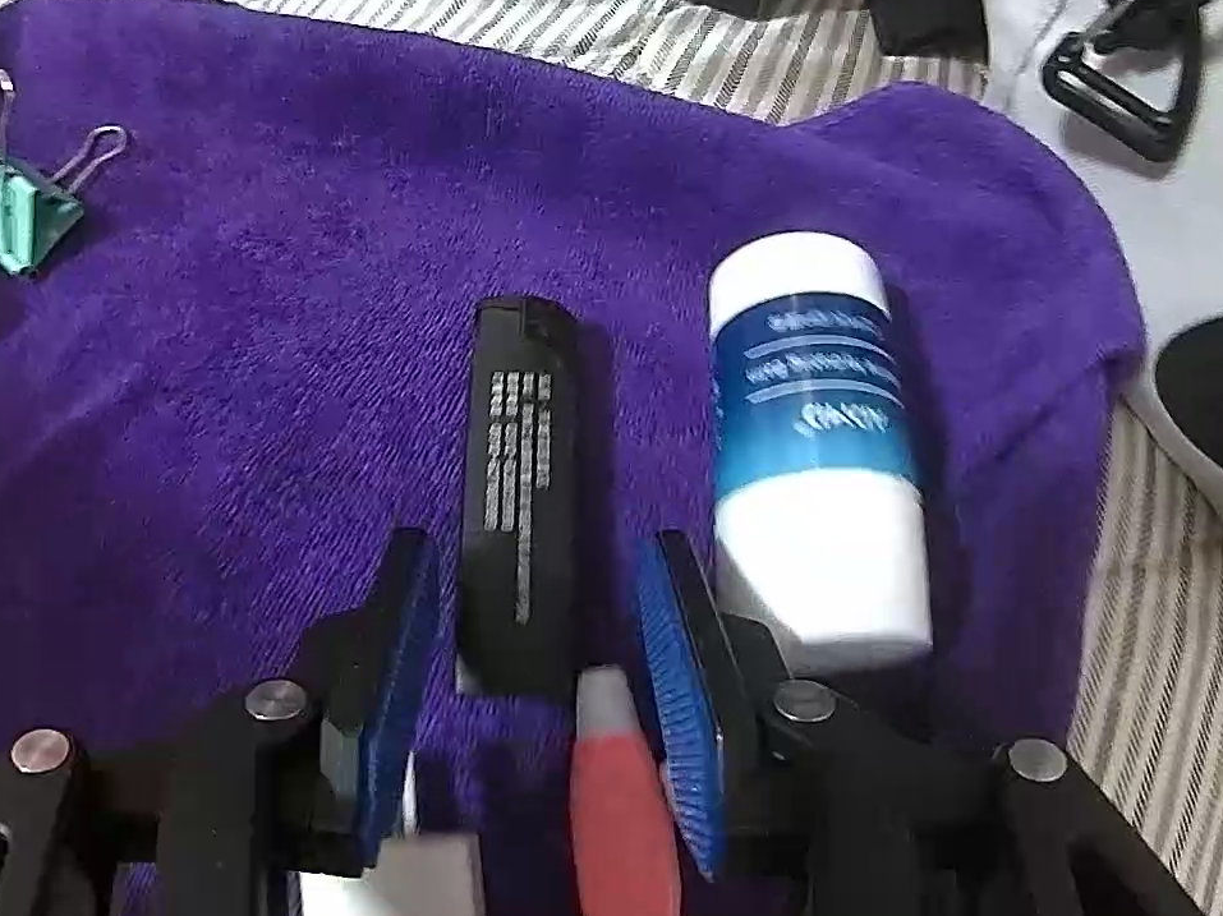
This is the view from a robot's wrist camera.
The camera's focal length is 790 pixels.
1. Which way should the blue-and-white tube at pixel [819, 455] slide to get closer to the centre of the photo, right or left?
left
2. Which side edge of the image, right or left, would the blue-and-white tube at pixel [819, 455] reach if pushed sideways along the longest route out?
left
